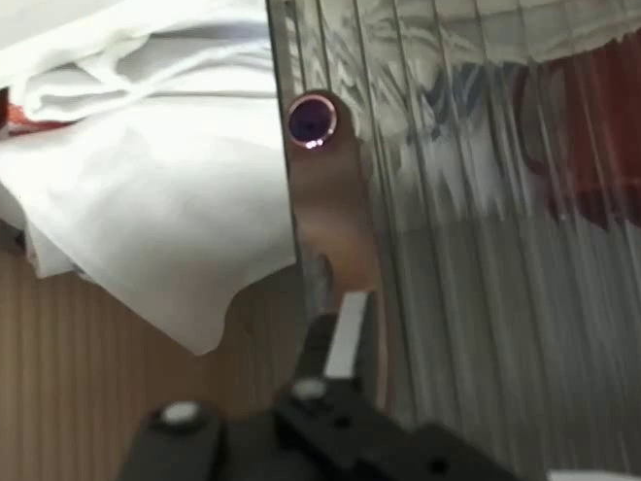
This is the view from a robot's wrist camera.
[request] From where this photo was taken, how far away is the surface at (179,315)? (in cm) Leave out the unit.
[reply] 39.7
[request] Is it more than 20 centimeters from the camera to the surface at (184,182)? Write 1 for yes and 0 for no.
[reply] 1
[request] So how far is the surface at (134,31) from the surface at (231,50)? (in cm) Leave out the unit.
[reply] 3.4
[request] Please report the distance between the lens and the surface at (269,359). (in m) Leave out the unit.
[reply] 0.432
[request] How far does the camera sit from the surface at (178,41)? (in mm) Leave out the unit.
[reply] 265
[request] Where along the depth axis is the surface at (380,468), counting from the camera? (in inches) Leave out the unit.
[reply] 3.6
